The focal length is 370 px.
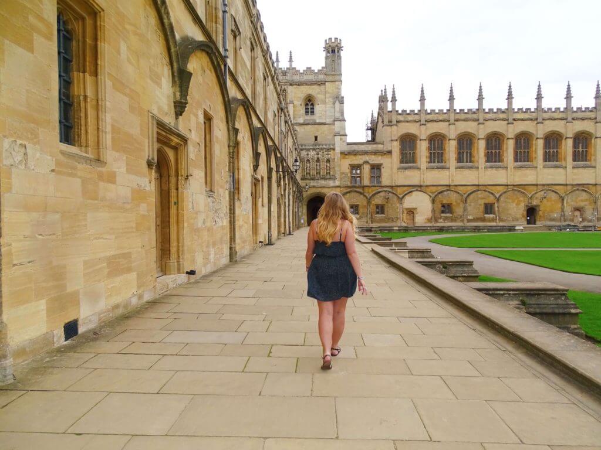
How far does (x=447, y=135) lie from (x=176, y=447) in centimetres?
4587

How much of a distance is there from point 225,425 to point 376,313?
309 cm

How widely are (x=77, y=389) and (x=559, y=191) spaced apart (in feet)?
165

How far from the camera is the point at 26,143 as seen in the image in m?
3.26

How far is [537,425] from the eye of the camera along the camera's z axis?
2326 mm

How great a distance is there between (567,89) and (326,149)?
29.0 meters

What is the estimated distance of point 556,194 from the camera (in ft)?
137

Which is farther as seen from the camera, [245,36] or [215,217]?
[245,36]

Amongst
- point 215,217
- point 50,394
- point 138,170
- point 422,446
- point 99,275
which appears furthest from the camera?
point 215,217

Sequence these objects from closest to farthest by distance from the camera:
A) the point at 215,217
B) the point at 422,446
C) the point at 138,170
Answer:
the point at 422,446, the point at 138,170, the point at 215,217

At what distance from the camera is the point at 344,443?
2.13 meters

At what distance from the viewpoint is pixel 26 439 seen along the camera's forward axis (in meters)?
2.17

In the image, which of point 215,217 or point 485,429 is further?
point 215,217

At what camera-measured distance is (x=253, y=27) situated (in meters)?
14.3

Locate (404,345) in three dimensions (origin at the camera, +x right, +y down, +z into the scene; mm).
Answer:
(1049, 1227, 3754)

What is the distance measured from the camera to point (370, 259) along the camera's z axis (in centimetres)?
1119

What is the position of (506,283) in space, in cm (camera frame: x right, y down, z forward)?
(330, 93, 593)

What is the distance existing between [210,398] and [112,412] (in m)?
0.63

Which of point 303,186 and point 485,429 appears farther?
point 303,186

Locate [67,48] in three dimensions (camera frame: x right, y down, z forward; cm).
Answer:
(-273, -206, 434)

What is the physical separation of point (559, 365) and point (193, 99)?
731cm

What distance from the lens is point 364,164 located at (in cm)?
4259

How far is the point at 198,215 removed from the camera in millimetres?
7742
